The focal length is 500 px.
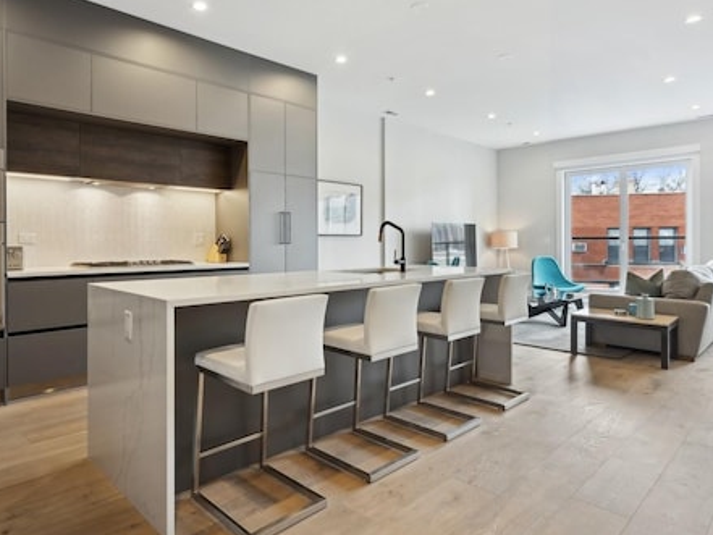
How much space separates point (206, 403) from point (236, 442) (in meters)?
0.23

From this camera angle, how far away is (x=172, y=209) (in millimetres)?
4687

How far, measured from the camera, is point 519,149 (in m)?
9.75

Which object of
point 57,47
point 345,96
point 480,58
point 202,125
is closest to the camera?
point 57,47

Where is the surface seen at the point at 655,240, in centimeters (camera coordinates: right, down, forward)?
(476, -45, 870)

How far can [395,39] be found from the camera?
4.54 metres

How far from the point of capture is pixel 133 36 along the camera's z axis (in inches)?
150

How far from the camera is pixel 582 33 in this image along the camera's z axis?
14.9 ft

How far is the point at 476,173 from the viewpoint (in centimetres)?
940

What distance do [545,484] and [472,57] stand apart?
159 inches

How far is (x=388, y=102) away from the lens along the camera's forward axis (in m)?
6.54

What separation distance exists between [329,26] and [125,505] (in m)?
3.82

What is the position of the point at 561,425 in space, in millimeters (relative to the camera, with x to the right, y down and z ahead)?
(1230, 966, 3228)

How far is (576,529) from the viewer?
2.08 meters

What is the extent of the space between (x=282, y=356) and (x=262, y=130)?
11.1 feet

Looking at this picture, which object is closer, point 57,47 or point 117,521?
point 117,521

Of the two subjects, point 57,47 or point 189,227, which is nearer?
point 57,47

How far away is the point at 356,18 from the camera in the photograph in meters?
4.08

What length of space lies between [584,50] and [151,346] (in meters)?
4.85

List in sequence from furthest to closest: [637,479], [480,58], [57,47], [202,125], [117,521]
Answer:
[480,58] > [202,125] > [57,47] > [637,479] > [117,521]

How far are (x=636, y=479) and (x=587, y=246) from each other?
7.38 m

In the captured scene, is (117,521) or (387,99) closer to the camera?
(117,521)

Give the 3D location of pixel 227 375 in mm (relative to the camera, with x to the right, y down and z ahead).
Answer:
(-537, 444, 2002)
